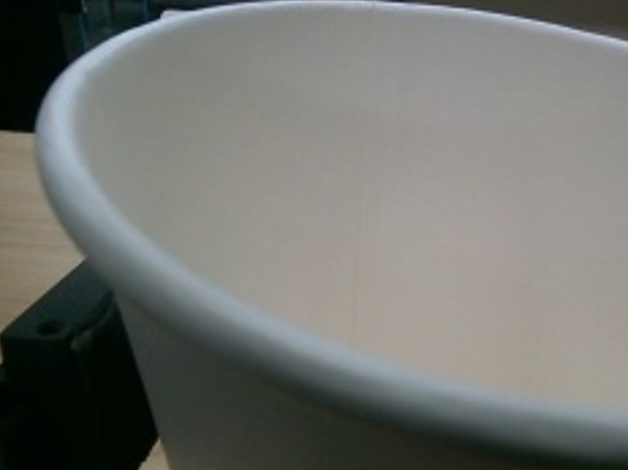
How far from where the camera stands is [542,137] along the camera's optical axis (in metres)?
0.095

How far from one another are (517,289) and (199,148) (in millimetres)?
60

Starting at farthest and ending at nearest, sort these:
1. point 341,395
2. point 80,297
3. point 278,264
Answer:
point 278,264 → point 80,297 → point 341,395

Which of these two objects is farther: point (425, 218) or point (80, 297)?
point (425, 218)

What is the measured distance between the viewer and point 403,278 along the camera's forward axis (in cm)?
10.7

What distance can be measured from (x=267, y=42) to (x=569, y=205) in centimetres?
5.5

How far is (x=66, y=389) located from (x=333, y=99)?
5.4 centimetres

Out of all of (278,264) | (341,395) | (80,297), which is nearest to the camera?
(341,395)

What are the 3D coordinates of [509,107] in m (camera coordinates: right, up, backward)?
(0.033, 0.021, -0.095)

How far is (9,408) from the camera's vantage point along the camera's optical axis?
0.067m

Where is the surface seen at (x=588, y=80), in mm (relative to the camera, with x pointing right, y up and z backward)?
(44, 25, -88)

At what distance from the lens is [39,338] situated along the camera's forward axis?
67 millimetres

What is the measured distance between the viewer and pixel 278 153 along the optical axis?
0.297 ft

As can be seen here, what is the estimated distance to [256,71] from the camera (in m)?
0.084

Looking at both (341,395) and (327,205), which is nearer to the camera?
(341,395)

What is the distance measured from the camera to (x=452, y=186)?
101mm

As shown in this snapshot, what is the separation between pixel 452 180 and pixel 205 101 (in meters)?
0.045

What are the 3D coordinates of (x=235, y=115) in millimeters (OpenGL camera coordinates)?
(-11, 17, -84)

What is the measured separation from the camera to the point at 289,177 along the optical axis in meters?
0.093

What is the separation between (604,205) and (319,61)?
5.1 centimetres

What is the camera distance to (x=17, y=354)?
67 millimetres

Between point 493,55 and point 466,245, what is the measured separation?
33 millimetres

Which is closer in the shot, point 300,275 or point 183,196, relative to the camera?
point 183,196
